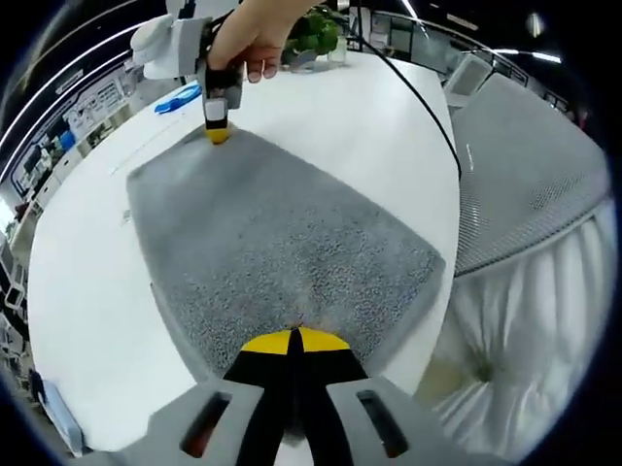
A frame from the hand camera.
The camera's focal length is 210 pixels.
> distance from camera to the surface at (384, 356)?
around 10.7 centimetres
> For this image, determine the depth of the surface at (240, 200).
around 17.6 centimetres
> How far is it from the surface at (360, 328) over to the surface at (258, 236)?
around 9.7 centimetres
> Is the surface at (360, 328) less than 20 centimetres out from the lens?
yes
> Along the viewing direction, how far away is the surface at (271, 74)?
around 17.5 centimetres
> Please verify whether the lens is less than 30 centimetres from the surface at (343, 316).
yes
